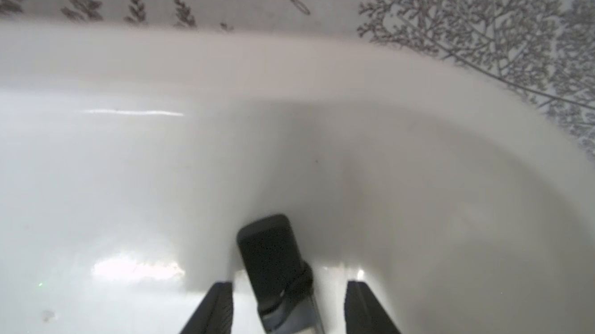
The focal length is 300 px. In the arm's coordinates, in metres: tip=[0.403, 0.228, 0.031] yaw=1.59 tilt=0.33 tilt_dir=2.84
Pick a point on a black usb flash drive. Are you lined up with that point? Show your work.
Black usb flash drive: at (279, 290)
Where the gripper would land: (290, 297)
Gap right in the picture ~ -0.004 m
Gap up in the picture ~ 0.002 m
Picture right, in the arm's axes = (cos(yaw), sin(yaw)) = (cos(1.59), sin(1.59)) = (-0.019, 1.000)
Picture up, in the arm's axes = (-sin(yaw), cos(yaw)) = (-1.000, -0.019)
Move = gap right * picture right + gap up * picture up = -0.004 * (-0.019, 1.000) + 0.002 * (-1.000, -0.019) = (-0.002, -0.004) m
Target = tip + move = (0.403, 0.228) + (-0.002, -0.004) = (0.401, 0.224) m
Length of the move = sqrt((-0.002)**2 + (-0.004)**2) = 0.004 m
Lined up (within 0.02 m)? 0.004 < 0.02, so yes
